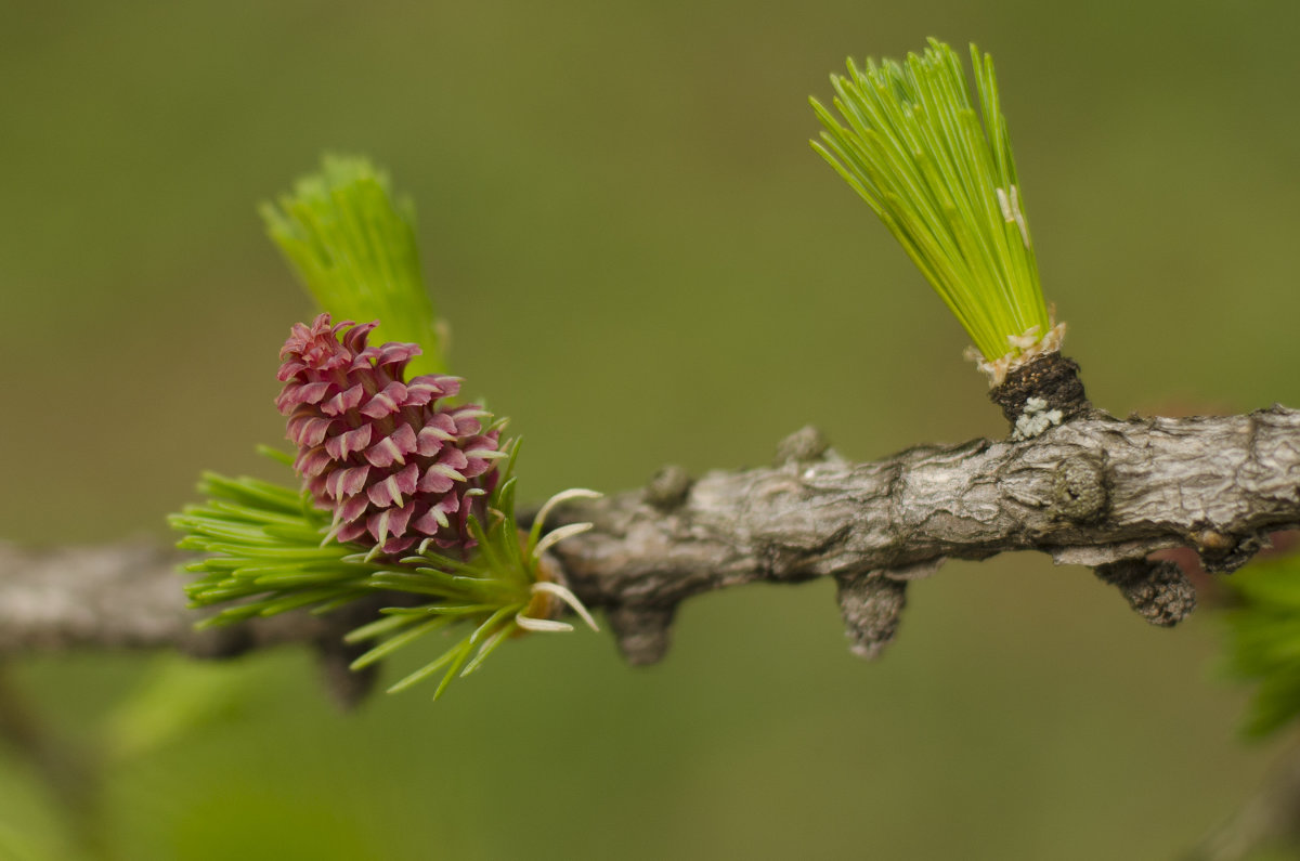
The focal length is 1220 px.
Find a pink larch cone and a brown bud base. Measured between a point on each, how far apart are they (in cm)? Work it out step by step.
Pink larch cone: pixel (382, 439), depth ≈ 6.4 cm
Brown bud base: pixel (1041, 386), depth ≈ 6.7 cm
Offset across the image ≈ 3.5 cm
Depth offset = 6.7 - 6.4 = 0.3 cm
Total distance = √(offset across the image² + depth offset²) = √(3.5² + 0.3²) = 3.5 cm
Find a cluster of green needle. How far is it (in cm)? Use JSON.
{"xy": [338, 574], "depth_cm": 7.0}
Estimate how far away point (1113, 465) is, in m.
0.07
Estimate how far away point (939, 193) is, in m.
0.06
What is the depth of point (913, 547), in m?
0.07
